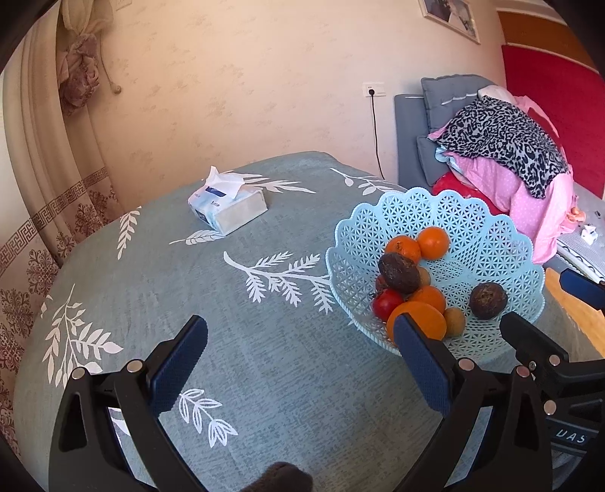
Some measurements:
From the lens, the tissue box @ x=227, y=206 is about 333 millimeters away.
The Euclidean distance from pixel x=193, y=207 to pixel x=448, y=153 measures 1393 millimeters.
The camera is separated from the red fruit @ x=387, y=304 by 176 millimeters.
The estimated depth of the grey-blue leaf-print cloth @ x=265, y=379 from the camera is 173 millimeters.
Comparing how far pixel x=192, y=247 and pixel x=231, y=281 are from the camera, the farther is pixel x=192, y=247.
